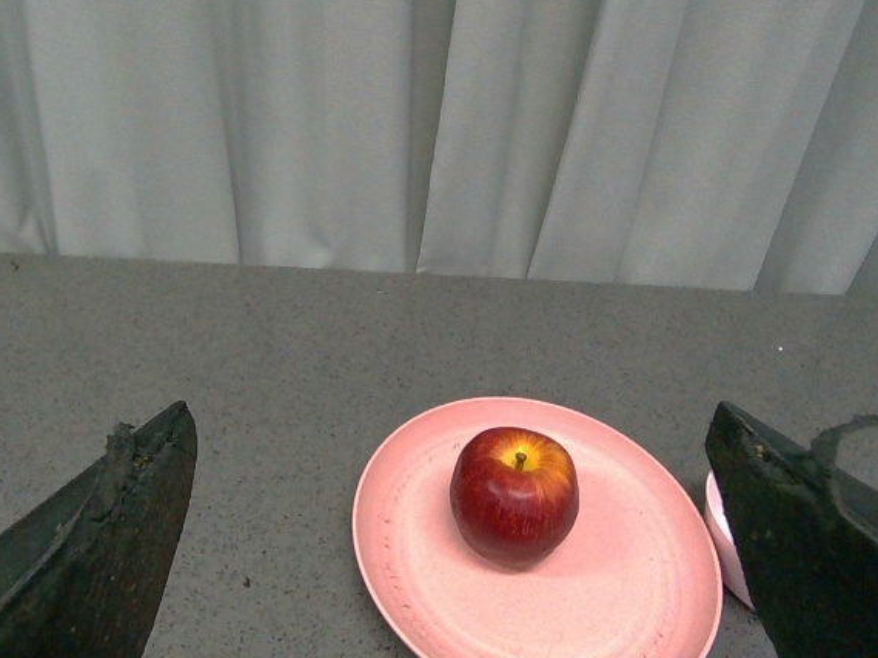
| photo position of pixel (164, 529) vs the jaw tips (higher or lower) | lower |
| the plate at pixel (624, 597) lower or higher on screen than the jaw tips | lower |
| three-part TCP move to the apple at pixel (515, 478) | 6.3 cm to the right / 19.6 cm down / 18.0 cm forward |
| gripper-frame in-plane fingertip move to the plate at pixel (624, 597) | 13.6 cm to the right / 27.5 cm down |
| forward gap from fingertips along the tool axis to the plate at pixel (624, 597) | 15.9 cm |
